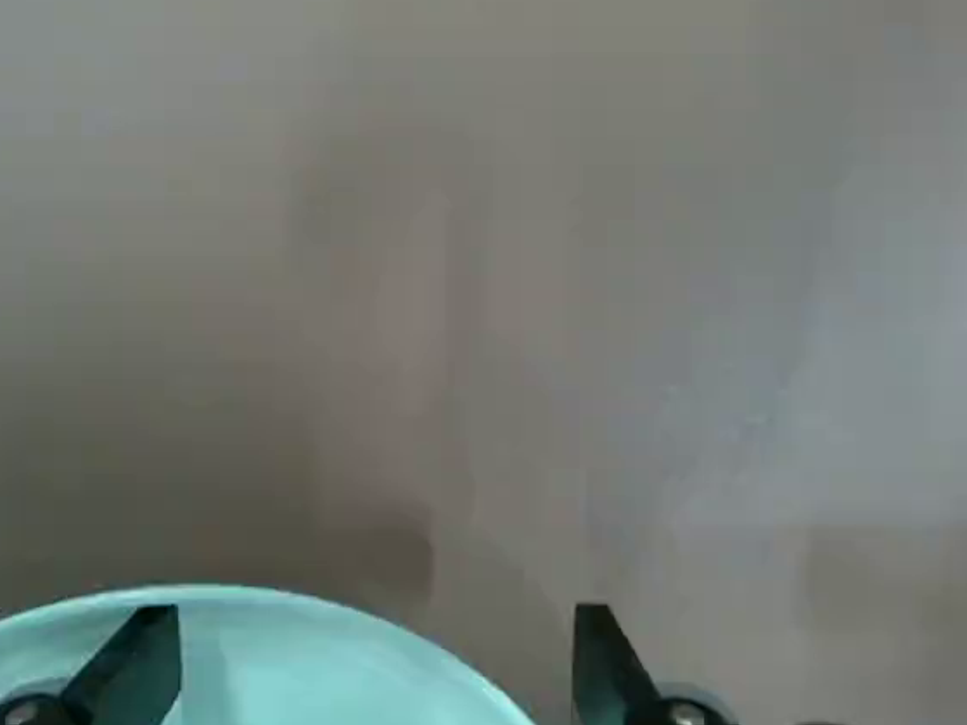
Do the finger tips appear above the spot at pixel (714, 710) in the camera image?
yes
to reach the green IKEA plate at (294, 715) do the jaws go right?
no
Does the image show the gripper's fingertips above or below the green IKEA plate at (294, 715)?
above
